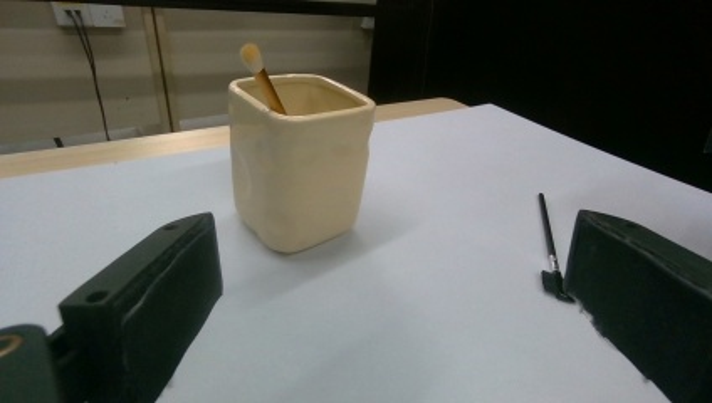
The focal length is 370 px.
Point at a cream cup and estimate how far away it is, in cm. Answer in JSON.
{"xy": [299, 160], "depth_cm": 22.4}
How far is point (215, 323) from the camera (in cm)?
21.8
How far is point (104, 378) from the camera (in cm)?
5.7
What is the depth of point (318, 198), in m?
0.251
